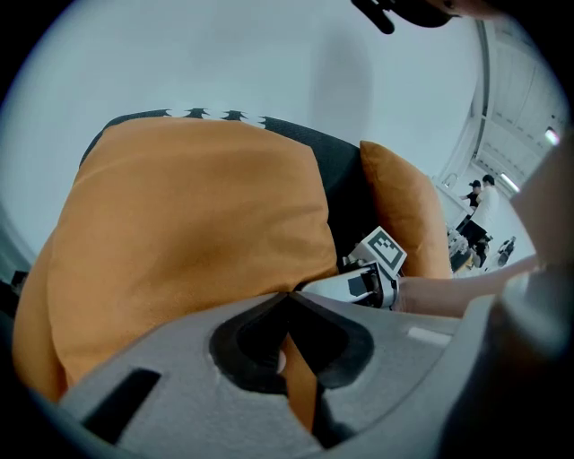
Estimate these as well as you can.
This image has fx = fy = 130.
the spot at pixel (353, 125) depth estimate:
13 inches
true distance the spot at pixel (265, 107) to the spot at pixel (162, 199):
11 inches
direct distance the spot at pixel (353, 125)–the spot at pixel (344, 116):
2 inches
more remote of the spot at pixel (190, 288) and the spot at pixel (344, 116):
the spot at pixel (344, 116)
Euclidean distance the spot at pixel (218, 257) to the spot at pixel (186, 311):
2 inches
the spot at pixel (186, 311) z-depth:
3 inches
